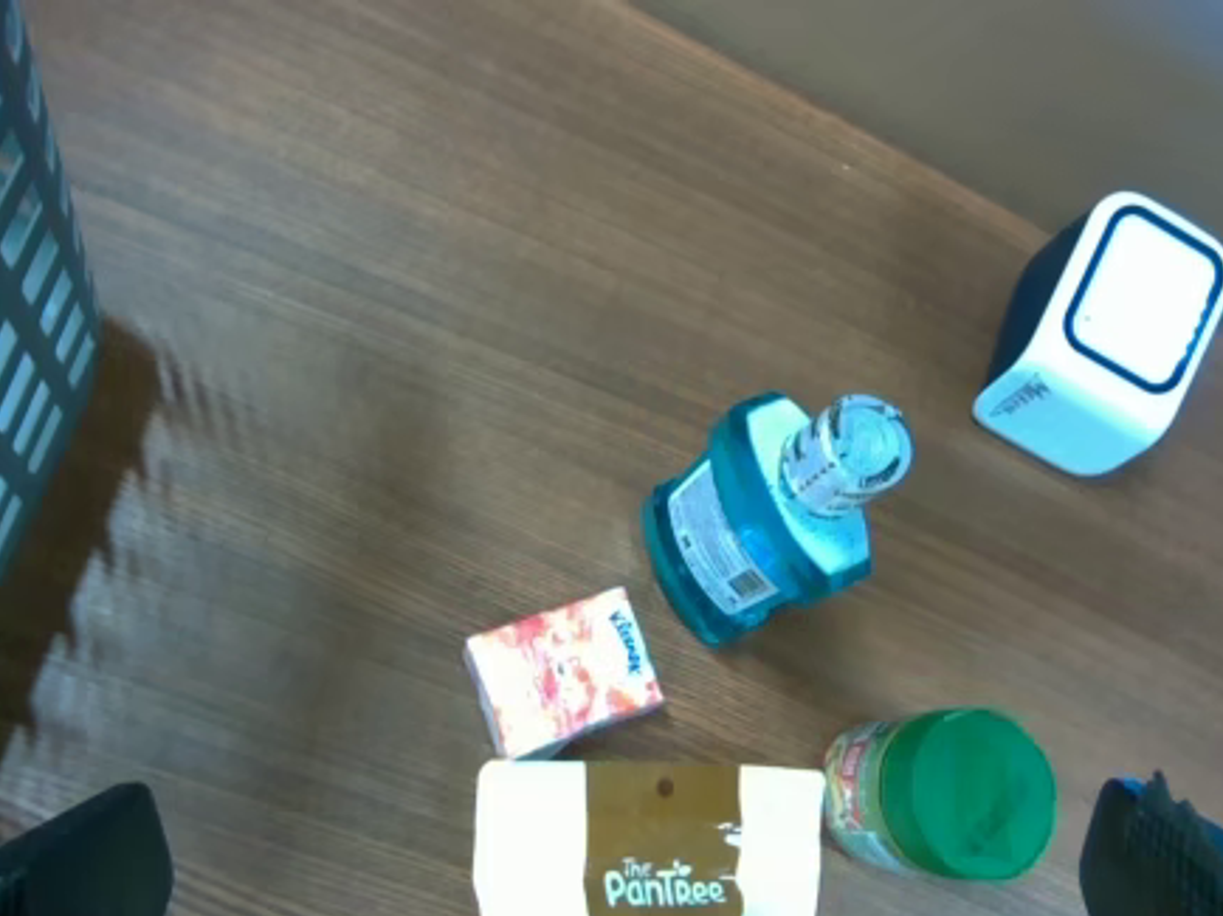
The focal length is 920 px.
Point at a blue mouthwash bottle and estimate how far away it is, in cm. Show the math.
Location: (756, 517)
Edge pixels: (735, 409), (827, 593)
Apparent size = √((827 − 735)² + (593 − 409)²) = 206 px
Actual size ≈ 7.2 cm
Depth = focal length × actual size ÷ apparent size = 920 × 7.2 ÷ 206 = 32.2 cm
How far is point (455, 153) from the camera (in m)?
0.48
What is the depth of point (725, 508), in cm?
33.3
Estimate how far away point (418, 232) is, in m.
0.46
